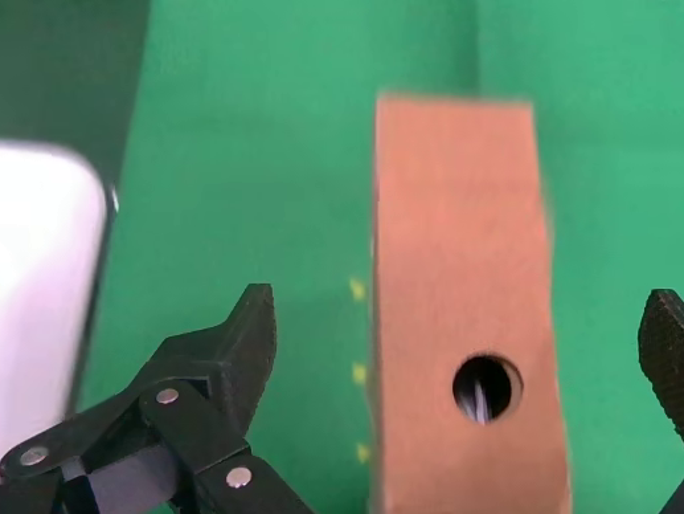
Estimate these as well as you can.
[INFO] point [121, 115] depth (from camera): 47.6cm.
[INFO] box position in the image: [463, 337]
